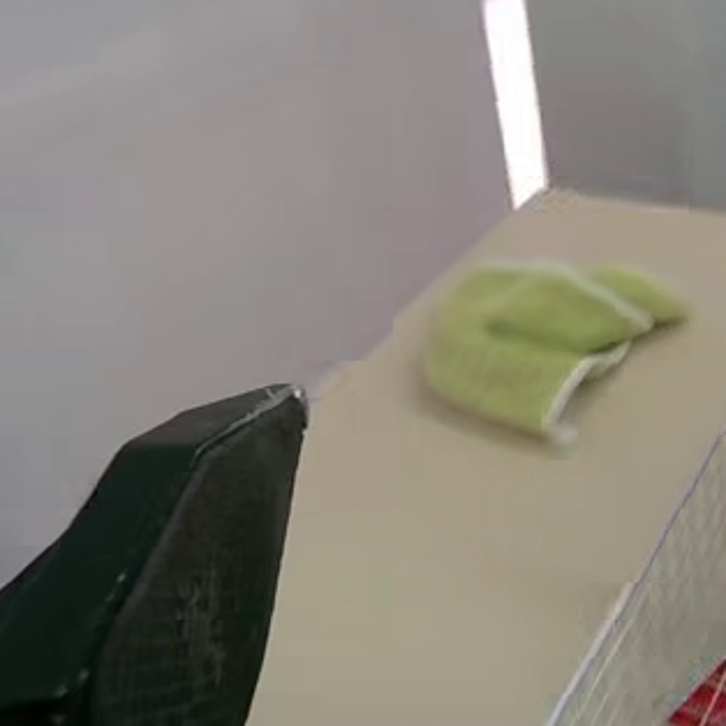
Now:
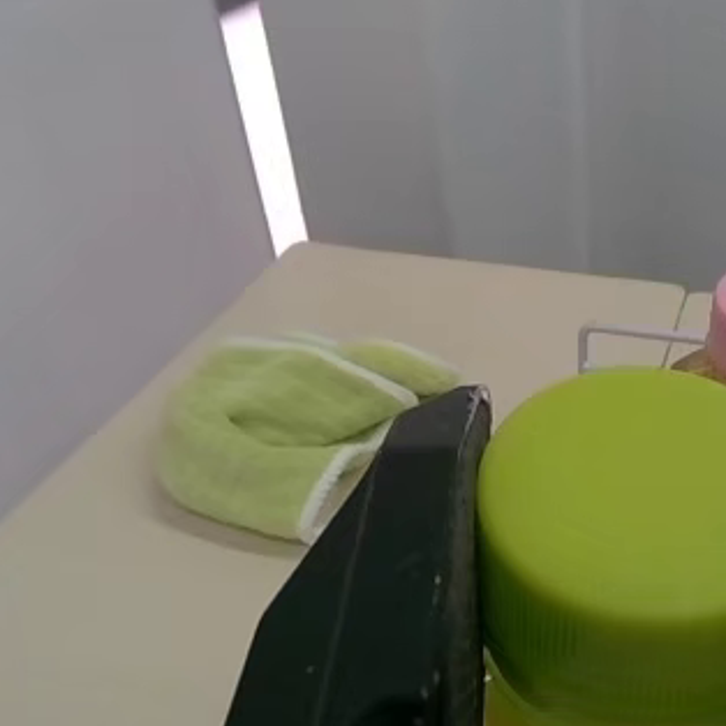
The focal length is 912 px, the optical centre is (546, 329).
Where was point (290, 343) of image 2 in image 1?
[540, 266]
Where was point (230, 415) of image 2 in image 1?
[486, 325]
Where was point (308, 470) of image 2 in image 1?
[554, 373]
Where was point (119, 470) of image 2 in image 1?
[386, 375]
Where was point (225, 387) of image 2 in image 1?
[483, 301]
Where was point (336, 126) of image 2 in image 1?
[579, 83]
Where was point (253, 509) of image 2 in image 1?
[505, 405]
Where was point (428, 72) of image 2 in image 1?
[670, 29]
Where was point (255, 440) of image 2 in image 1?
[508, 346]
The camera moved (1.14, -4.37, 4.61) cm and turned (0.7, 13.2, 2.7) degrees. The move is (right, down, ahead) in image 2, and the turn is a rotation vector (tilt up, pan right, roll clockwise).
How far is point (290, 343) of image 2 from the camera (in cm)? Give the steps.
In image 1: (540, 266)
Lens distortion: small
Without the rotation = (540, 266) rotated by (-0.7, -13.2, -2.7) degrees = (323, 281)
Shift in y = 281 - 343 = -62 px
Pixels from centre = 281 - 329 = -48 px
Depth = (focal length * move down - pixels from centre * move ahead) / shift = (912 * (-4.37) - (-48) * 4.61) / (-62) = (-3985.44 - (-221.28)) / (-62) = -3764.16 / (-62) = 60.7 cm
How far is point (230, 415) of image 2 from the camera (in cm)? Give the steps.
In image 1: (486, 325)
Lens distortion: small
Without the rotation = (486, 325) rotated by (-0.7, -13.2, -2.7) degrees = (268, 344)
Shift in y = 344 - 415 = -71 px
Pixels from centre = 344 - 329 = 15 px
Depth = (focal length * move down - pixels from centre * move ahead) / shift = (912 * (-4.37) - 15 * 4.61) / (-71) = (-3985.44 - 69.15) / (-71) = -4054.59 / (-71) = 57.1 cm
